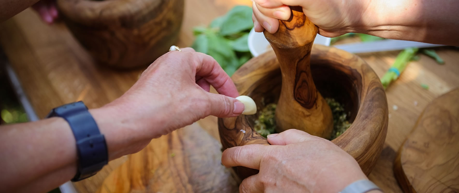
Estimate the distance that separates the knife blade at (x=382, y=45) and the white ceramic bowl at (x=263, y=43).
17.1 centimeters
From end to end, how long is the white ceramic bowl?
11.7 centimeters
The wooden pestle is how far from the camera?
42.8 centimeters
